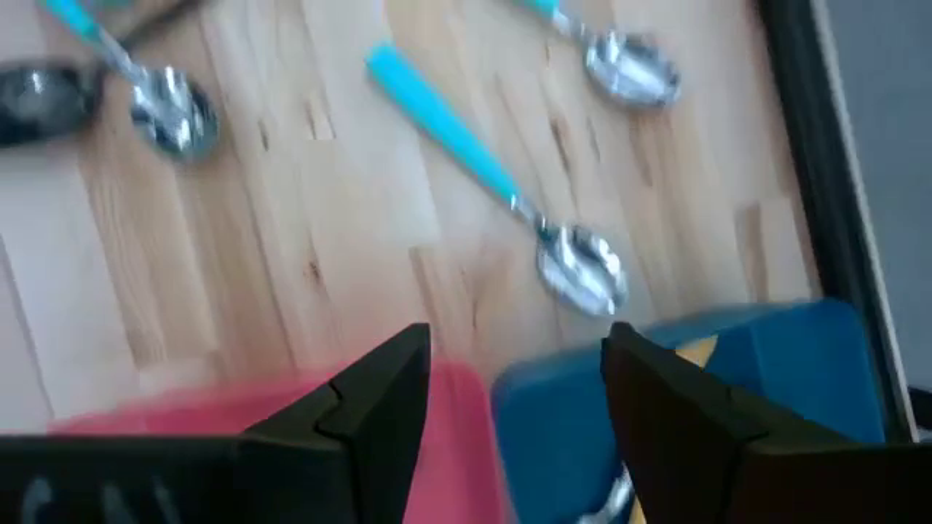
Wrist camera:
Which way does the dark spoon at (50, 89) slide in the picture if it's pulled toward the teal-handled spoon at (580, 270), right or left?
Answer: right
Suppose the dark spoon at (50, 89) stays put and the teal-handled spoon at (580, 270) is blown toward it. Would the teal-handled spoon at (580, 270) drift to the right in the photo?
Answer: no
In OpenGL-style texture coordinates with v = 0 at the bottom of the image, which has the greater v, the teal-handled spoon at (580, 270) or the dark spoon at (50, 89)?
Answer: the dark spoon
